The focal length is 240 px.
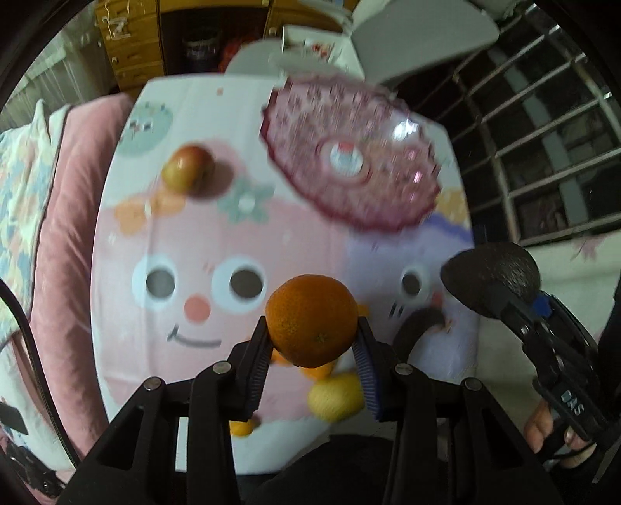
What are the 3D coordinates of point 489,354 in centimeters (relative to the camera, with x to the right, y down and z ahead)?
(36.3, 18.4, 35.6)

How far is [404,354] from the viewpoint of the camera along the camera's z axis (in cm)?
32.2

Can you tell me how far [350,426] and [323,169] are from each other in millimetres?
394

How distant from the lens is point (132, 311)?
0.24 metres

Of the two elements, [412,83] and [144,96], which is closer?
[144,96]

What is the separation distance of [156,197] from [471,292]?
36.6cm

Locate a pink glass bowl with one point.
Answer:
[351, 155]

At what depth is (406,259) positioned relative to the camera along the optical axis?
365 mm

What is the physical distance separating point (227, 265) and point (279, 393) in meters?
0.18

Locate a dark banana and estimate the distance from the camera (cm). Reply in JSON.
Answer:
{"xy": [417, 324], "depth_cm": 34.3}

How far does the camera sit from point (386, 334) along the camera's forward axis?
0.34 meters

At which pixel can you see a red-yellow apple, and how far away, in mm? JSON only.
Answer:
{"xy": [188, 166], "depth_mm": 233}

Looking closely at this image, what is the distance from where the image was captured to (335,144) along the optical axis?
355mm

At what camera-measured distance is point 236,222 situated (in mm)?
299

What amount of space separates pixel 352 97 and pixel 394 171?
0.15 metres

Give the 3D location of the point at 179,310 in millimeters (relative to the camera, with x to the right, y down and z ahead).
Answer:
(-163, 59, 263)

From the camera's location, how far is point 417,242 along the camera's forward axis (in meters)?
0.38

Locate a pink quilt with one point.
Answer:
(62, 232)

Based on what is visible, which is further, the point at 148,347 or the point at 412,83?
the point at 412,83

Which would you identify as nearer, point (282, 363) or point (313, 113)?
point (282, 363)

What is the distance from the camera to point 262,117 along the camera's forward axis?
0.26 metres
